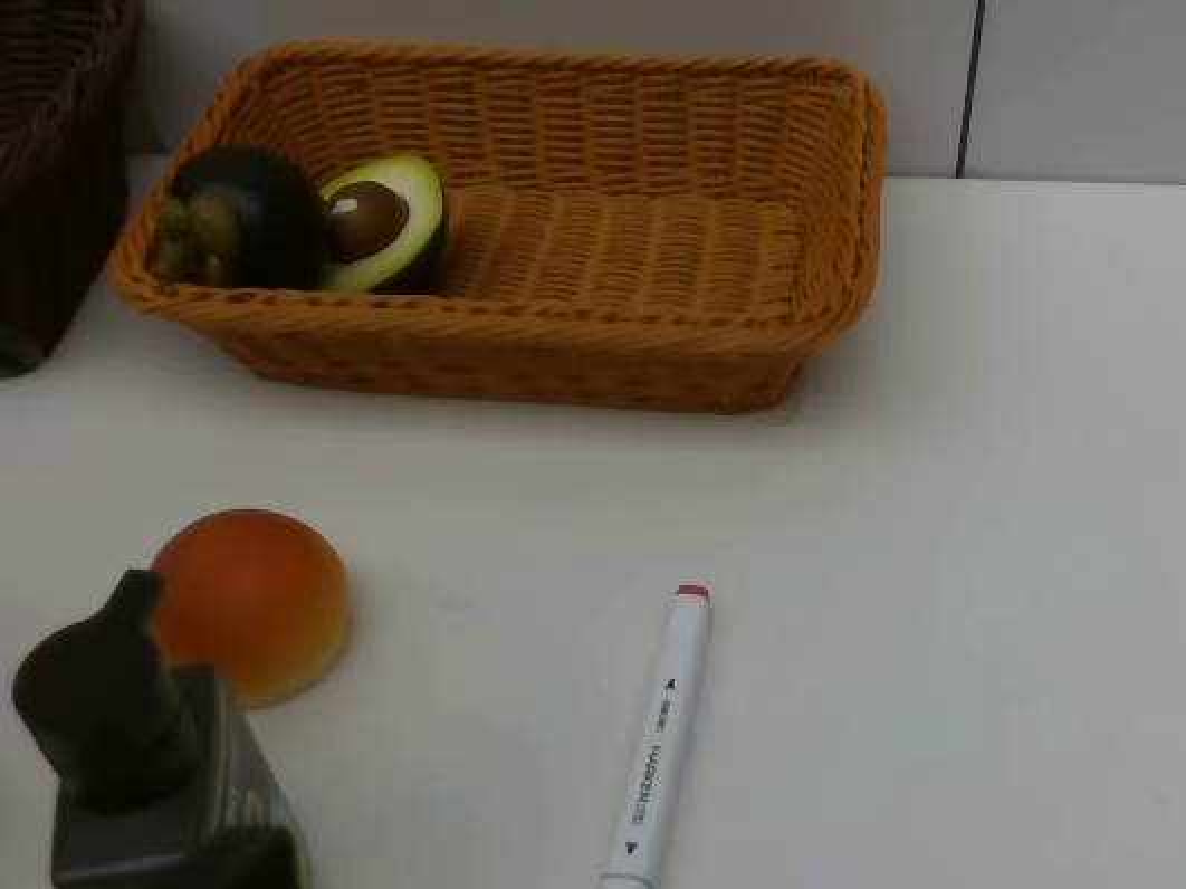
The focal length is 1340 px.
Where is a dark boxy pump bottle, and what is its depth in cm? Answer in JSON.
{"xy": [150, 749], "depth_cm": 31.4}
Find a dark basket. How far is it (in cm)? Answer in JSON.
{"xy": [68, 50], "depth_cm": 62.6}
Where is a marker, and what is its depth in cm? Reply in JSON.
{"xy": [633, 865], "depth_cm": 40.2}
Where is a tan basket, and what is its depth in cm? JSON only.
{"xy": [662, 240], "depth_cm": 63.5}
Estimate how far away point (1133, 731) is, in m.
0.45
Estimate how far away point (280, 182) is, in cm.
53.5
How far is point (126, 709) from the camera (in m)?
0.30
